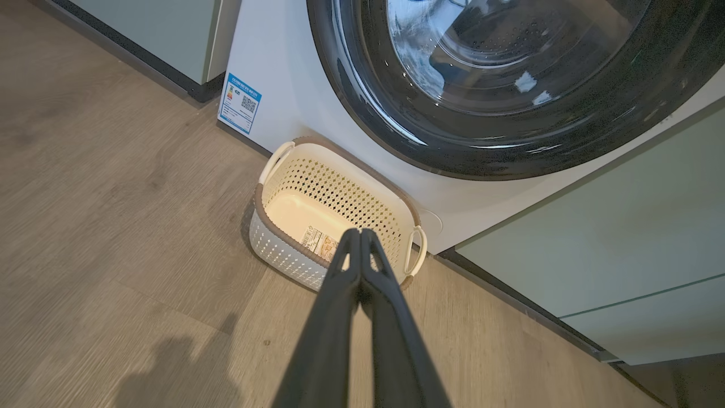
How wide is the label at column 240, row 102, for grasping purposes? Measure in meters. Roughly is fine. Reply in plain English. It measures about 0.07m.
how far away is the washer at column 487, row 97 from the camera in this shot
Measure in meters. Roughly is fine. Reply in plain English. Estimated at 0.41m.
